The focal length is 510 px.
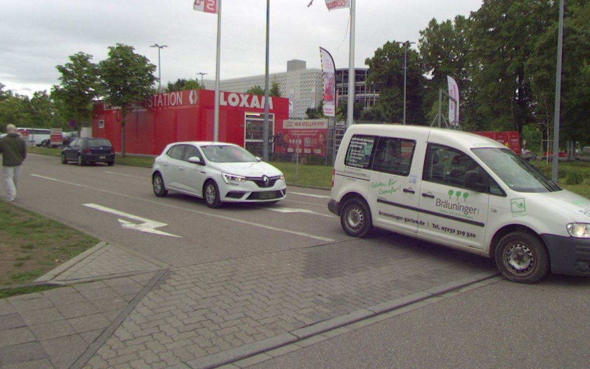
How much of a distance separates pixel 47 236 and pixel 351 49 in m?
11.5

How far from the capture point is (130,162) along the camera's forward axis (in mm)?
28074

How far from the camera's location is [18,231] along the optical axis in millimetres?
7810

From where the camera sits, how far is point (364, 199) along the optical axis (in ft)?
26.8

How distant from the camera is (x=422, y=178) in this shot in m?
7.31

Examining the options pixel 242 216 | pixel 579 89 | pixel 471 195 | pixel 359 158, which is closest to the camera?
pixel 471 195

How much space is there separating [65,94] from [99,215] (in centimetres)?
2705

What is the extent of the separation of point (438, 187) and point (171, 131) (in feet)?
74.6

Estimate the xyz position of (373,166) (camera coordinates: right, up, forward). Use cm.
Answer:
(125, 28, 804)

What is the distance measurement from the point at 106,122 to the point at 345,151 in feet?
97.6

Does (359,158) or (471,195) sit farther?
(359,158)

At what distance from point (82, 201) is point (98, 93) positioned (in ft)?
83.2

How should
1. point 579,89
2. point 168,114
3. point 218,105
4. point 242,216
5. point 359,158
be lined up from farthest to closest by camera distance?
1. point 579,89
2. point 168,114
3. point 218,105
4. point 242,216
5. point 359,158

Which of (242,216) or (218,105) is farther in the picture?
(218,105)

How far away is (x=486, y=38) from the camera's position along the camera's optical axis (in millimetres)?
63372

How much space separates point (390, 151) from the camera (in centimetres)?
937

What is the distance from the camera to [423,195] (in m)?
7.24

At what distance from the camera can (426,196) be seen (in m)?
7.20

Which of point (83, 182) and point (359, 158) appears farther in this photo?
point (83, 182)

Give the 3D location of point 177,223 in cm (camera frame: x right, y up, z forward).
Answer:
(-214, -68, 942)

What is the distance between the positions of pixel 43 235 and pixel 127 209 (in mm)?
3860

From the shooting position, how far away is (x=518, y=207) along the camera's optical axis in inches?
247

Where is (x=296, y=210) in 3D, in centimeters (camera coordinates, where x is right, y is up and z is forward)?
(3, -54, 1135)
